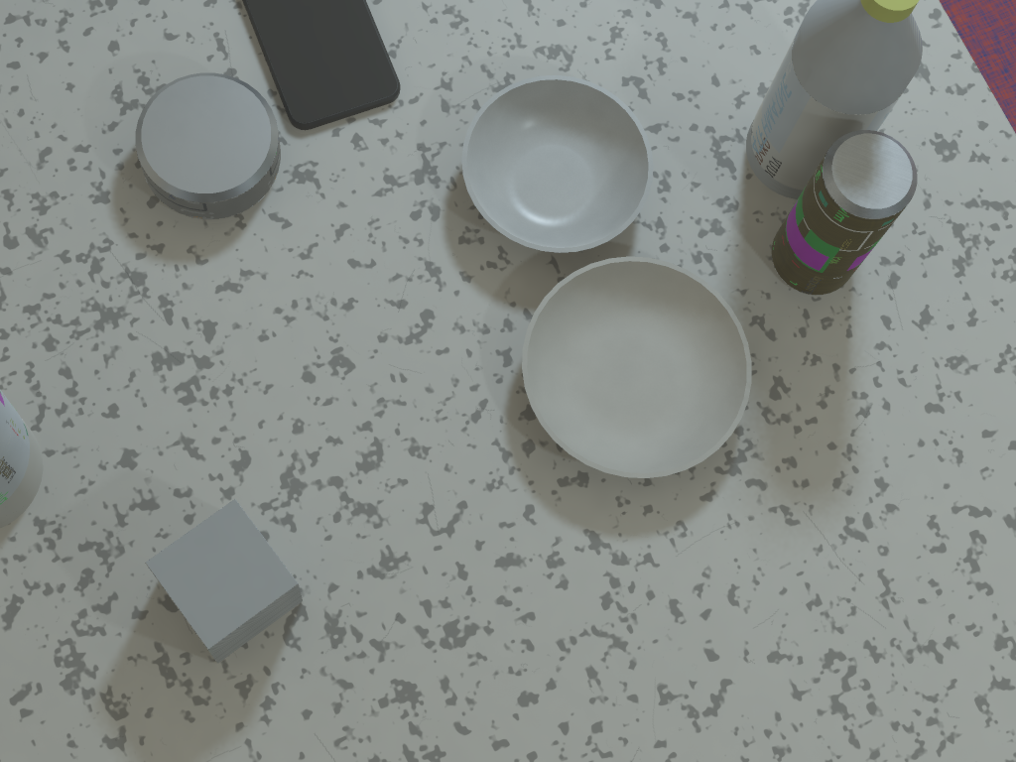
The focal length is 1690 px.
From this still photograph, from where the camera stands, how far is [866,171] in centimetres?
92.7

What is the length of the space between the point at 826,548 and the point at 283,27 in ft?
1.53

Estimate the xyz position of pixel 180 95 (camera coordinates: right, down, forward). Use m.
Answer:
(-0.197, -0.171, 1.016)

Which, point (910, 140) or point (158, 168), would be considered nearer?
point (158, 168)

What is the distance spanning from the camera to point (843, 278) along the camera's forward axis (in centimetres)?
102.2

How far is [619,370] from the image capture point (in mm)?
1020

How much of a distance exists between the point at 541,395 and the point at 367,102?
0.22 m

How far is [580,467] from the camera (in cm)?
100.5

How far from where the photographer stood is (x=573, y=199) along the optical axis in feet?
3.44

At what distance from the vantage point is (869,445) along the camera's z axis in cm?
102.3

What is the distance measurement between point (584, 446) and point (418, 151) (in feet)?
0.71

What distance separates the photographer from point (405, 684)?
0.96 metres

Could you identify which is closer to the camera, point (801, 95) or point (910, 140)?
point (801, 95)

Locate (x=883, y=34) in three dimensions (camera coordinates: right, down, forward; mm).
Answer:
(200, -184, 899)

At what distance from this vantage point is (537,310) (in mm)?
1002

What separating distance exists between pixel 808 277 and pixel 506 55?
0.789 ft
